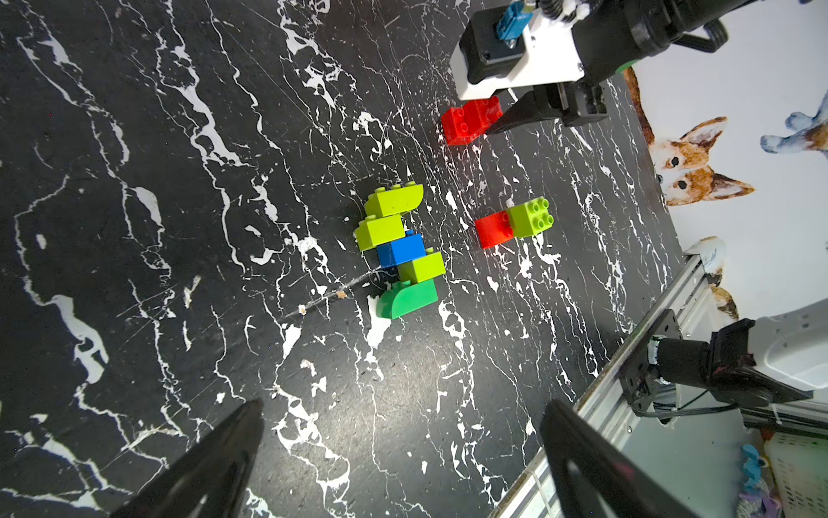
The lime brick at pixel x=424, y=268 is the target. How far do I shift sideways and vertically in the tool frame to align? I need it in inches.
You'd move 0.7 in to the right and 1.4 in down.

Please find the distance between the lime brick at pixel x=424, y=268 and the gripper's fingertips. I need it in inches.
I estimate 6.2 in.

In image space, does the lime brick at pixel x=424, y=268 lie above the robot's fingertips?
Yep.

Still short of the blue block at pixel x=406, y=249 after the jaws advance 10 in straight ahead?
Nope

